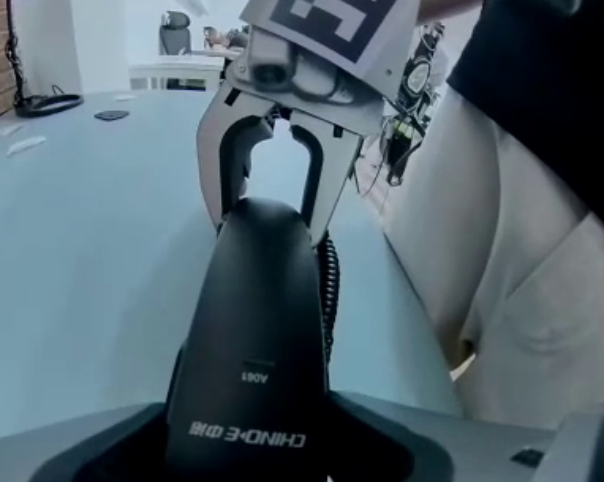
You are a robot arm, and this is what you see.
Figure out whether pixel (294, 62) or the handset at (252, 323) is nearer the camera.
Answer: Pretty sure it's the handset at (252, 323).
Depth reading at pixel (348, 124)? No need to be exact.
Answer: Its depth is about 158 millimetres.
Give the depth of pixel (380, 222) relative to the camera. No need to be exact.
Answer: About 284 millimetres from the camera.
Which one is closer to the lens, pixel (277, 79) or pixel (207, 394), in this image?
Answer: Looks like pixel (207, 394).
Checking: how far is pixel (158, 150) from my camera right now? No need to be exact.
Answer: The depth is 275 millimetres.
